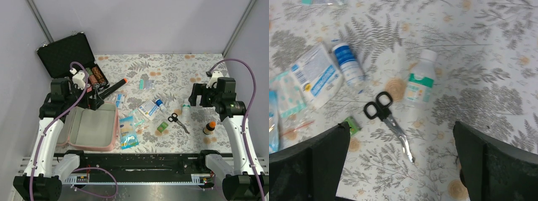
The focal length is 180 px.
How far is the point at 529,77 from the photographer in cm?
31.1

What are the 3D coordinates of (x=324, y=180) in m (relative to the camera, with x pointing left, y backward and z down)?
(0.044, -0.100, 0.045)

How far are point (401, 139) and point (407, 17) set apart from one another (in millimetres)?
234

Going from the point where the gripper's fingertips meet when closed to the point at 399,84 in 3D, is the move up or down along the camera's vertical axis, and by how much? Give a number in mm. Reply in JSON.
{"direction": "up", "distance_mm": 50}

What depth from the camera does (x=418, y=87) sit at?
300 mm

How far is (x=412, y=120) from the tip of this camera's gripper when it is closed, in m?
0.20

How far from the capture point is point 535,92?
0.31 metres

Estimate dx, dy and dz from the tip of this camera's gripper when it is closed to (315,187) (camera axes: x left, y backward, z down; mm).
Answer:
(43, 59, 24)

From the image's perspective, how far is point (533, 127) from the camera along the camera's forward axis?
31.0 cm

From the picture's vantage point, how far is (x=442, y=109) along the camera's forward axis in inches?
13.27

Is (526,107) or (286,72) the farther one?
(286,72)

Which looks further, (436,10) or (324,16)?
(324,16)

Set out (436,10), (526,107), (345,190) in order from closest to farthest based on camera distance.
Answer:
(526,107) < (436,10) < (345,190)

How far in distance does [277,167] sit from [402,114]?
29.0 cm

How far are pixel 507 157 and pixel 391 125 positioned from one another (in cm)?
28.8

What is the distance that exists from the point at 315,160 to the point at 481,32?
0.33m

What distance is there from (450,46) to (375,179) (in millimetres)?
296

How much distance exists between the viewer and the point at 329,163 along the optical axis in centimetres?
10.6

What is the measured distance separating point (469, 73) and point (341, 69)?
0.797ft

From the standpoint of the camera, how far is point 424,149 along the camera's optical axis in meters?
0.34

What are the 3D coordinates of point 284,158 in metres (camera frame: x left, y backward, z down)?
(0.050, -0.074, 0.024)

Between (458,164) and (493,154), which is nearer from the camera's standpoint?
(493,154)

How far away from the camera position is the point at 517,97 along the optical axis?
1.031 ft

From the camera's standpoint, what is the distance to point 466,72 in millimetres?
329

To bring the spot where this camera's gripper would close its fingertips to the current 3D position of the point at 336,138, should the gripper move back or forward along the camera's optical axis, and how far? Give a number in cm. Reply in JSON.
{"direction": "back", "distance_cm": 3.3}

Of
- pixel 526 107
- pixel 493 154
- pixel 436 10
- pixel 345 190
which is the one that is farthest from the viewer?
pixel 345 190

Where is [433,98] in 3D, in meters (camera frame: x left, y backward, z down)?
(-0.056, -0.340, -0.003)
